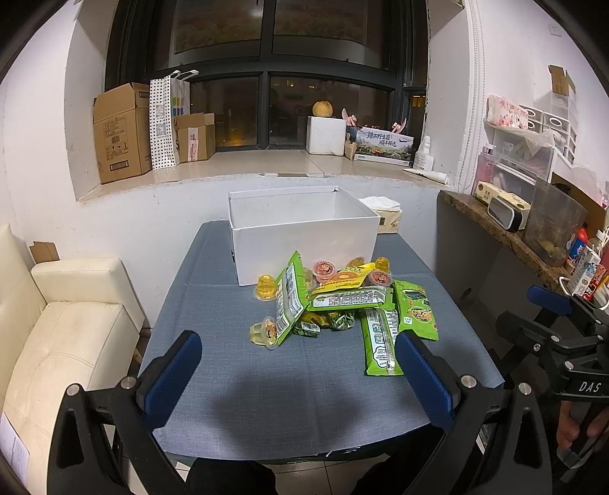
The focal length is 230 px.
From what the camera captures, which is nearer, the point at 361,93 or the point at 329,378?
the point at 329,378

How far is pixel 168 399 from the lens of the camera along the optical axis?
68mm

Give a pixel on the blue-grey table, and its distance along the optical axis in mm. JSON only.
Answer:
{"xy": [236, 396], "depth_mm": 255}

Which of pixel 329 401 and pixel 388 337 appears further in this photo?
pixel 388 337

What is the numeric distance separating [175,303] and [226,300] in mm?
99

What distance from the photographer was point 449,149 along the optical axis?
0.726 metres

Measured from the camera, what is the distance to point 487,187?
2.104 feet

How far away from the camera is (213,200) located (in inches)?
25.71

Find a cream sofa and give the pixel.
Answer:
(65, 343)

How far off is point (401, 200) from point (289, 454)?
2.616 feet

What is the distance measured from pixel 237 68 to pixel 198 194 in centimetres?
73.4

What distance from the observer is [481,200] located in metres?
0.679

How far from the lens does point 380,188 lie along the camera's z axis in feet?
2.354

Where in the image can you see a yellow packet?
(348, 278)

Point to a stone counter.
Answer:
(502,232)

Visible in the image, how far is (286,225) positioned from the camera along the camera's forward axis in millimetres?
385

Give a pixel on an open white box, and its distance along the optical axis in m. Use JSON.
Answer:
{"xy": [305, 236], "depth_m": 0.408}

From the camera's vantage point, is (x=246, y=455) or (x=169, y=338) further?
(x=169, y=338)

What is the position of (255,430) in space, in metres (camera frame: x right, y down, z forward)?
(-0.053, 0.195, 0.221)

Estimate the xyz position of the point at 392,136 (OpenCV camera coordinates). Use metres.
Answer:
(0.416, -0.573, 0.891)

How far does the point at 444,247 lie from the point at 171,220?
1098mm

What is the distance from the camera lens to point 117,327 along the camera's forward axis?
0.630 meters
